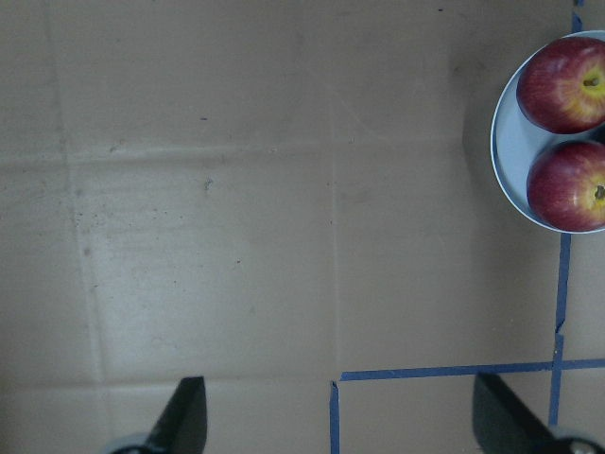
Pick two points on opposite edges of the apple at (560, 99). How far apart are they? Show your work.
Real size ~ 7.5 cm
Edges: (560, 39), (560, 133)
Size in pixels = 133 - 39 = 94 px
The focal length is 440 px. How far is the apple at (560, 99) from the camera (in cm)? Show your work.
Depth = focal length * real size / size in pixels = 440 * 7.5 / 94 = 35.1 cm
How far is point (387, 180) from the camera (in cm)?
42.2
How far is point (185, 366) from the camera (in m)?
0.454
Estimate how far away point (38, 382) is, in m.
0.453
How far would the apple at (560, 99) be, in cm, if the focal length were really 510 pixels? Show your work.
Depth = focal length * real size / size in pixels = 510 * 7.5 / 94 = 40.7 cm
